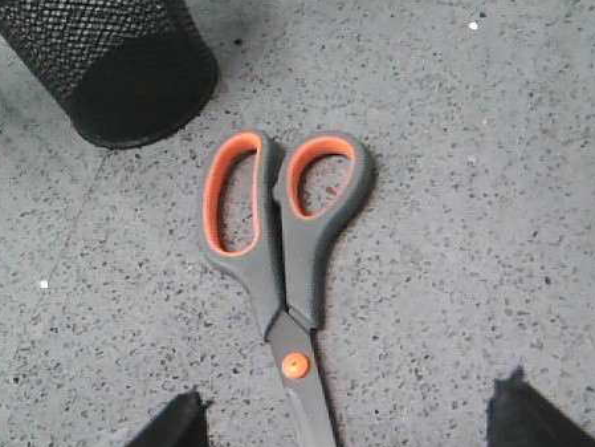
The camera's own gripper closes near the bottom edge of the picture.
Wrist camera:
1. is it lined up with the scissors located at (281, 268) within 0.021 metres or not
No
2. Still short of the scissors located at (281, 268) after the jaws advance 0.08 metres straight ahead?
Yes
